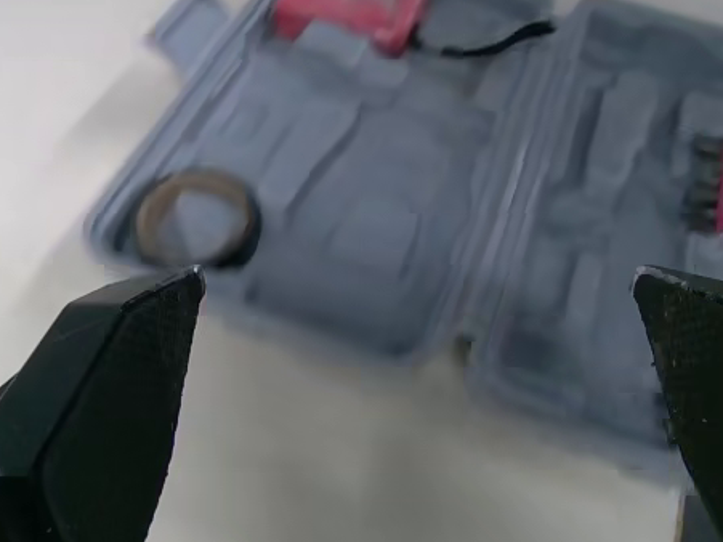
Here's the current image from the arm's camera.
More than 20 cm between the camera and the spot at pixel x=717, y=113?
Yes
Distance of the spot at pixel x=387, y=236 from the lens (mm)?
~220 mm
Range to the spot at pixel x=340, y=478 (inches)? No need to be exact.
~7 in
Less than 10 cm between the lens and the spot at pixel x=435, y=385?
No
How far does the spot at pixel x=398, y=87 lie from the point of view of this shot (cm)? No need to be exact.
~26 cm
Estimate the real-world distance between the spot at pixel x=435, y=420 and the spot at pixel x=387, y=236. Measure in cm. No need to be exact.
~7 cm
